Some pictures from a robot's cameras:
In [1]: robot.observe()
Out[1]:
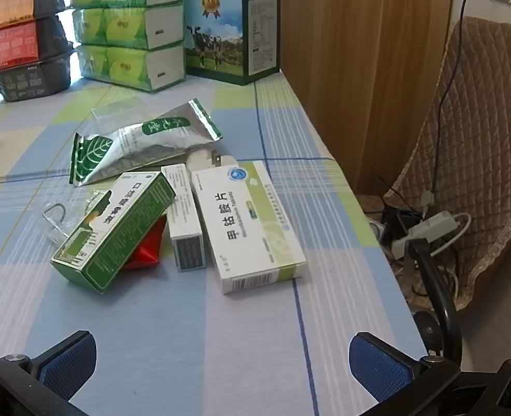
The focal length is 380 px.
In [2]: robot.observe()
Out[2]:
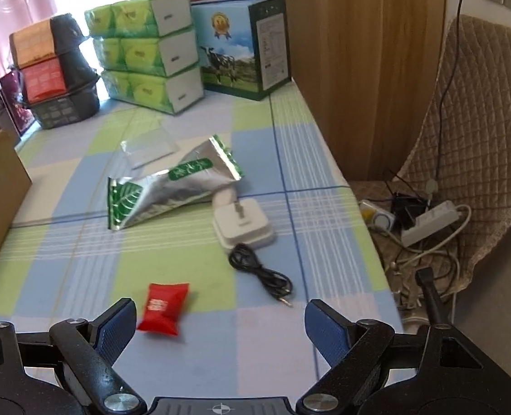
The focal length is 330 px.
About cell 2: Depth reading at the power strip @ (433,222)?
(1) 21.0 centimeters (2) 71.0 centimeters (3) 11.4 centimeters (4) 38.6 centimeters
2
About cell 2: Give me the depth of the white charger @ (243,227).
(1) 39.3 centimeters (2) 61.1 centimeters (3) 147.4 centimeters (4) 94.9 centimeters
1
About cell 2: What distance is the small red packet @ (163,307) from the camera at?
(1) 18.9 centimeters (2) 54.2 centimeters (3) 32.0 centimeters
3
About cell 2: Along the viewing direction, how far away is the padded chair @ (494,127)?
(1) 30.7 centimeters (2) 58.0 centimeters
2
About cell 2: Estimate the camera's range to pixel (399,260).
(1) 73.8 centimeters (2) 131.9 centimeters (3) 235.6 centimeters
1
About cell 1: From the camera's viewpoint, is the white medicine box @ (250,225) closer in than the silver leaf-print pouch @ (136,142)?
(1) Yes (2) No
1
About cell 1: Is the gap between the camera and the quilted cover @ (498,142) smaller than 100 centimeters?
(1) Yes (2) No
1
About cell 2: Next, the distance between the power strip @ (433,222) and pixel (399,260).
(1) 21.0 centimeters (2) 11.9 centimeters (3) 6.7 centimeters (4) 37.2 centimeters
2
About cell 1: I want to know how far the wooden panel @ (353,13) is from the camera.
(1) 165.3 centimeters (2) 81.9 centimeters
2
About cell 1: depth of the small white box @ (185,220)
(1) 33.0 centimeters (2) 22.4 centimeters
1
